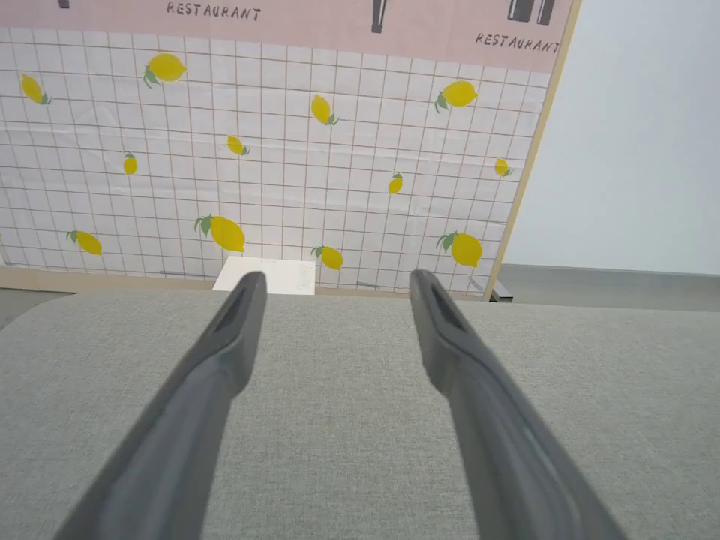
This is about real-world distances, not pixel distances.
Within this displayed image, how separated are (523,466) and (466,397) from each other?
0.02m

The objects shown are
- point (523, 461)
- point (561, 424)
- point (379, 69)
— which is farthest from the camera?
point (379, 69)

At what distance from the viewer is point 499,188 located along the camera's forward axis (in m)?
0.89

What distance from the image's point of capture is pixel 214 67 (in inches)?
27.21

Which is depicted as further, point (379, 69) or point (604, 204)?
point (604, 204)

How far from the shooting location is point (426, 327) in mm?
114

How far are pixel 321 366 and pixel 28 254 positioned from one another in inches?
38.40

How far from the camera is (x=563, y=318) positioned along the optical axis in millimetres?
439

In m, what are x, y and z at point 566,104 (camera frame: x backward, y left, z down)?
(-0.992, -0.536, -0.433)

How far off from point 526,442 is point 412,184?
823mm

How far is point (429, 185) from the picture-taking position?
2.843 feet

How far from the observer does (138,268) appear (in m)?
0.90

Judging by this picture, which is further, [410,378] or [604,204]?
[604,204]

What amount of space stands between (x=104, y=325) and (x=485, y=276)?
87.7 centimetres

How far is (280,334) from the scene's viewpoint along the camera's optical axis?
34.7 cm

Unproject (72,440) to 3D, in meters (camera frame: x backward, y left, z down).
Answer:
(-0.226, 0.190, 0.114)

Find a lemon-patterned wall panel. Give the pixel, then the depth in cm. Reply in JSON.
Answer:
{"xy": [263, 164], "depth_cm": 79.9}

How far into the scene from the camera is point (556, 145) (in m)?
1.04
